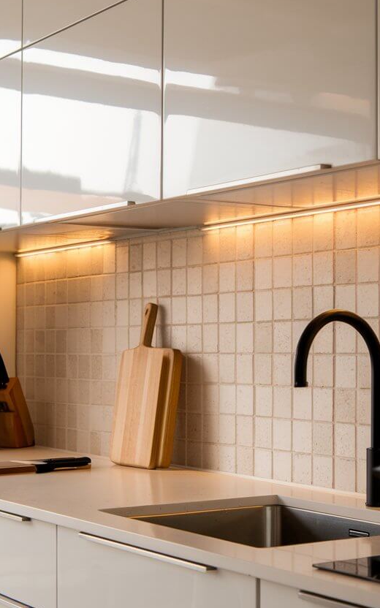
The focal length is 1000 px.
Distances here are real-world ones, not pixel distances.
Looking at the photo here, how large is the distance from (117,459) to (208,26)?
131 centimetres

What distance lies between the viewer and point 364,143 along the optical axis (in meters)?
1.77

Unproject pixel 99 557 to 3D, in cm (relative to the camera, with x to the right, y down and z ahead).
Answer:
(-18, 50, 193)

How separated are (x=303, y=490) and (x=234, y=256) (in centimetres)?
68

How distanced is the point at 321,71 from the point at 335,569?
92 cm

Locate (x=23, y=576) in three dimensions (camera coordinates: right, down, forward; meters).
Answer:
(-0.37, 0.60, 2.19)

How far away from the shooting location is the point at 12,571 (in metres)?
2.23

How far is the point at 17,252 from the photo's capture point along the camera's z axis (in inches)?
144

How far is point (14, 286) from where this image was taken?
12.1ft

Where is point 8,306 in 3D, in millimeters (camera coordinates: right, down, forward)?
(-667, 10, 3661)

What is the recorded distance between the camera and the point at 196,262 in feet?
9.25

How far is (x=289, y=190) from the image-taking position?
2.12 metres

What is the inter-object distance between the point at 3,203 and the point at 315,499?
1.35m

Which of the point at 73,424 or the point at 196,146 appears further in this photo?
the point at 73,424

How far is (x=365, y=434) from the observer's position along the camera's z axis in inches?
88.8

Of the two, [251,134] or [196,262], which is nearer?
[251,134]

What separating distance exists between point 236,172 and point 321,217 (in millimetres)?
396

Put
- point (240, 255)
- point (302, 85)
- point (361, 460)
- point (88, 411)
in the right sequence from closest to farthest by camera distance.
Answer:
point (302, 85) → point (361, 460) → point (240, 255) → point (88, 411)

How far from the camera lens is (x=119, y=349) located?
310 cm

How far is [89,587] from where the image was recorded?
1961 millimetres

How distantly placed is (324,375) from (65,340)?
1253mm

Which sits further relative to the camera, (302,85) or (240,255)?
(240,255)

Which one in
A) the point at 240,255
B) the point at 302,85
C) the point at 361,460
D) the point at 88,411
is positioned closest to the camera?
the point at 302,85
